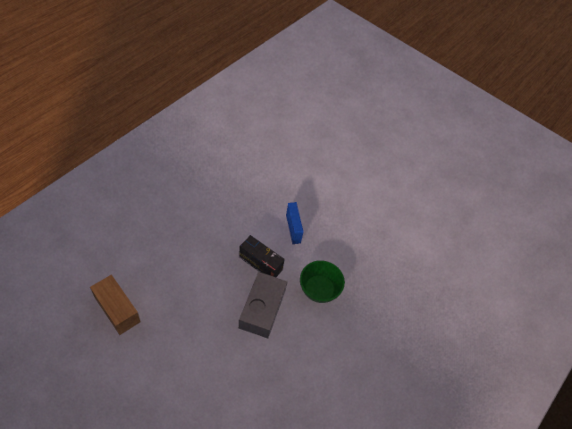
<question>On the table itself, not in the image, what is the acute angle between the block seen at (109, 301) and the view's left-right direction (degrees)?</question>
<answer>About 51 degrees.</answer>
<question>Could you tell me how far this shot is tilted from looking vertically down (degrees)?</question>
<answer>About 34 degrees.</answer>
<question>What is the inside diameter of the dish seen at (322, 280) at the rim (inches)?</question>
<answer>About 2.6 in.</answer>
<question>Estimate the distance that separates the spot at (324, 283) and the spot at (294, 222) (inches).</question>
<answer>About 4.3 in.</answer>
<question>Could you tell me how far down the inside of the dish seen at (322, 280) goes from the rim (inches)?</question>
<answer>About 1.1 in.</answer>
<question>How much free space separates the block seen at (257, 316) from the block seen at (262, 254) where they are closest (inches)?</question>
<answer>About 0.3 in.</answer>
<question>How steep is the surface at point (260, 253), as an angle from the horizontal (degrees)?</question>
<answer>About 1 degree.</answer>
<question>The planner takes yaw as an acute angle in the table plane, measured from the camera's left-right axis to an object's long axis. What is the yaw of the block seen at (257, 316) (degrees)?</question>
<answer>About 72 degrees.</answer>
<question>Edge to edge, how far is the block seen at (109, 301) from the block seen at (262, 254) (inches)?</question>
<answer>About 7.2 in.</answer>
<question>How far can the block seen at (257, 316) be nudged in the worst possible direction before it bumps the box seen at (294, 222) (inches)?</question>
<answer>About 3.3 in.</answer>
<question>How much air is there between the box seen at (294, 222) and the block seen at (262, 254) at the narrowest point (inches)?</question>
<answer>About 1.9 in.</answer>
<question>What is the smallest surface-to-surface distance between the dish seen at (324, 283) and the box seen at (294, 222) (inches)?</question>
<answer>About 2.1 in.</answer>
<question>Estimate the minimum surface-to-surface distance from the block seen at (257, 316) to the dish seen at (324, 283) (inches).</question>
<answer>About 0.8 in.</answer>
